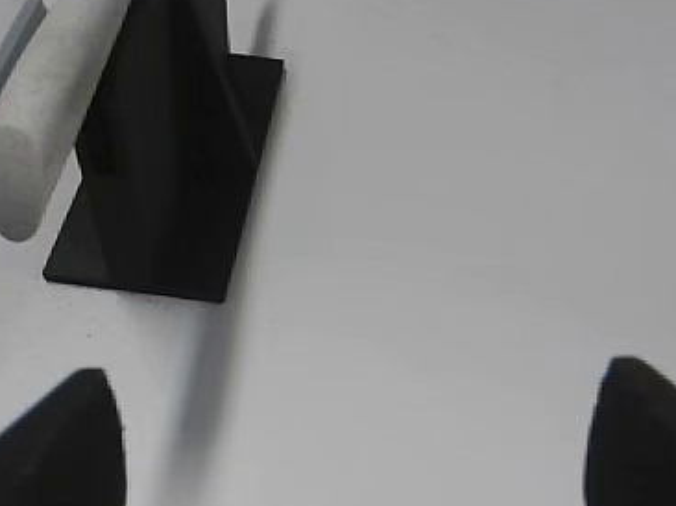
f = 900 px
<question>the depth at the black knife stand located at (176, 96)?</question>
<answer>About 377 mm</answer>
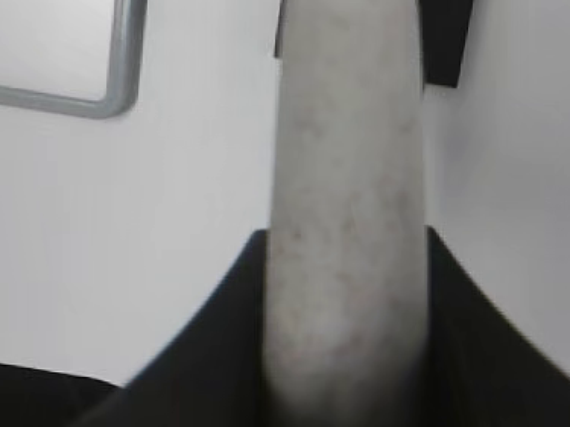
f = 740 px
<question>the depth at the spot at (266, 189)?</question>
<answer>About 329 mm</answer>
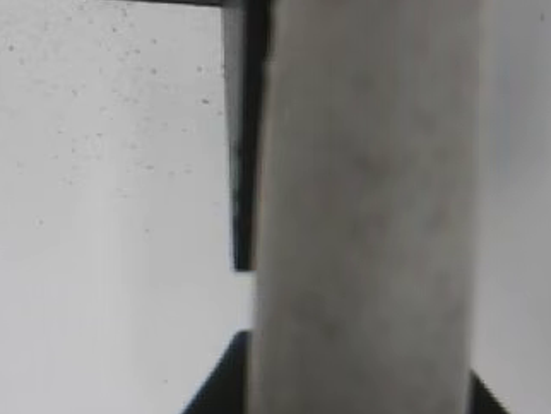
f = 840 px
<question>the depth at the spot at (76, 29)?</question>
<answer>About 191 mm</answer>
